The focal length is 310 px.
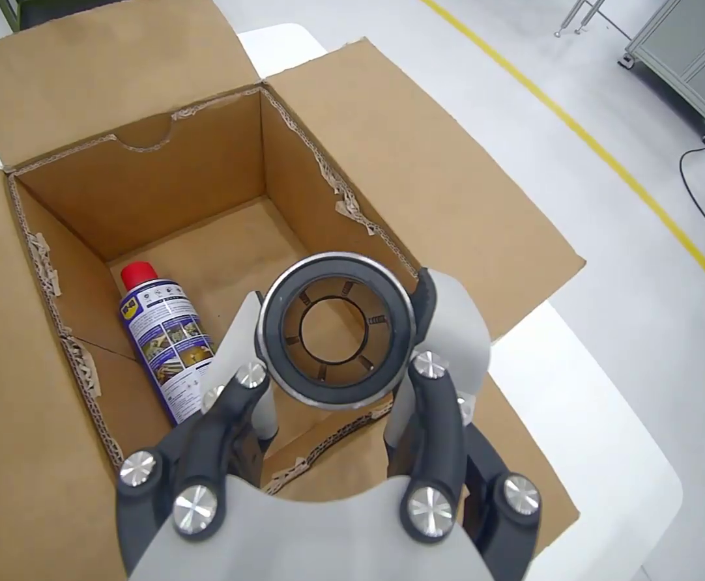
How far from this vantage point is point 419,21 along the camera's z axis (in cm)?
198.7

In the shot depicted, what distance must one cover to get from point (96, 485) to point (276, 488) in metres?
0.096

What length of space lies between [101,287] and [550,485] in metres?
0.401

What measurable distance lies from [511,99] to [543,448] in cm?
207.4

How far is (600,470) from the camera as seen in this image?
1.227 ft

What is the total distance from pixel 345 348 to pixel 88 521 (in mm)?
258

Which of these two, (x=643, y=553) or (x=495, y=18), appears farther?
(x=495, y=18)

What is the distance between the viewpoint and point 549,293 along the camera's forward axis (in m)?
0.243

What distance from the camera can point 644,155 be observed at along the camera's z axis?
1.888 m

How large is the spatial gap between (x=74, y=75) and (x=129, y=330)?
225 mm

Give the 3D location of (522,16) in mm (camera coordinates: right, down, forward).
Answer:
(1297, -2077, 2316)

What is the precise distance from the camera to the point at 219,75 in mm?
273

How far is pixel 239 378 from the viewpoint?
84 millimetres

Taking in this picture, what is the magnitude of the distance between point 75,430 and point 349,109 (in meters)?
0.312

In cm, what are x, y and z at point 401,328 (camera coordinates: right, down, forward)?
(1.4, 1.2, 9.7)

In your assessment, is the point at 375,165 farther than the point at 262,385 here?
Yes

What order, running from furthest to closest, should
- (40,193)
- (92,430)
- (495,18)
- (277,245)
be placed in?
(495,18) > (277,245) > (40,193) > (92,430)

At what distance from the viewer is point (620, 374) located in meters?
1.221

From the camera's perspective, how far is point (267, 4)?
175.8 cm

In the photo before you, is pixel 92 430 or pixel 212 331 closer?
pixel 92 430

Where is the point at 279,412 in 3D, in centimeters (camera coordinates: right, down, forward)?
(-7.7, 12.8, 31.7)

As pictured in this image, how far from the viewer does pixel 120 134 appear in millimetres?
242

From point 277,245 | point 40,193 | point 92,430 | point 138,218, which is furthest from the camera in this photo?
point 277,245
